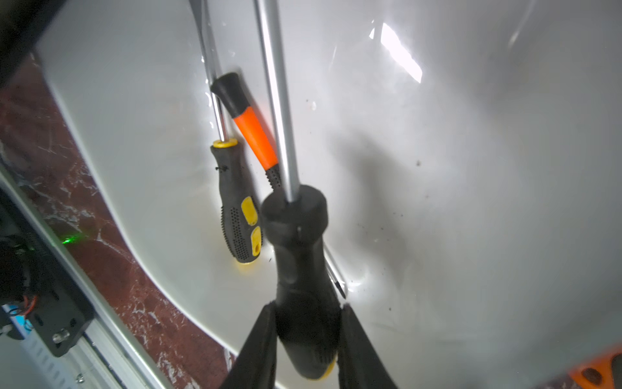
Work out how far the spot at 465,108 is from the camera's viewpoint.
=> 9.1 centimetres
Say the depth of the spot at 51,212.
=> 24.3 centimetres
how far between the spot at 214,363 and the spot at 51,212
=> 23.9 centimetres
